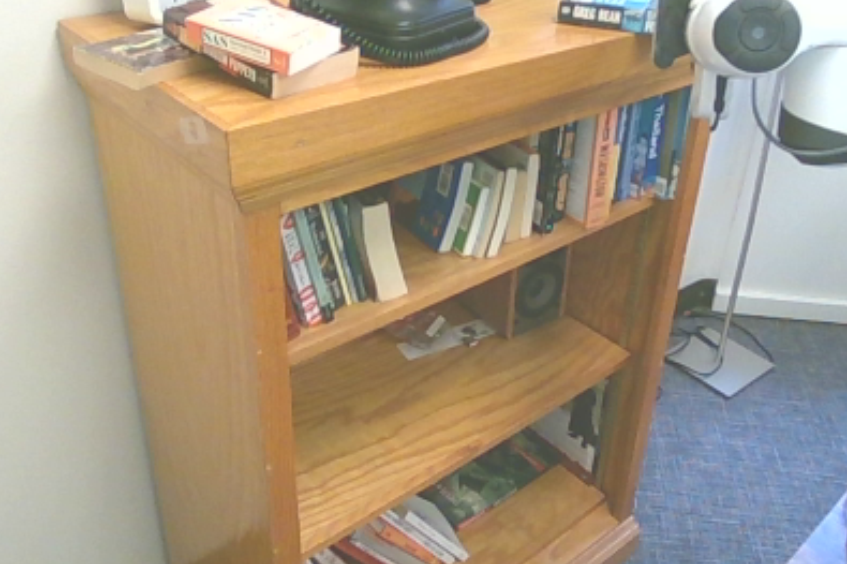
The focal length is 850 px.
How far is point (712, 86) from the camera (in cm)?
90.1
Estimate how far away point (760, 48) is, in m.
0.719
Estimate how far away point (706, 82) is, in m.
0.901
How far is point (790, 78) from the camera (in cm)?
77.9
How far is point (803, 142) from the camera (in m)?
0.773
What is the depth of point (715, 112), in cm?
89.2
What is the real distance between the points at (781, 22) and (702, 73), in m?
0.194
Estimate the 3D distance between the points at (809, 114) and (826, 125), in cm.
1.8
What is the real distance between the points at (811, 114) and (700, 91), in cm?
15.9
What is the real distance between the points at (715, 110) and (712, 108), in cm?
0.3
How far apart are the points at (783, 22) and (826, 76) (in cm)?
7.8
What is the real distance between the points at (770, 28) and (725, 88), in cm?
19.1
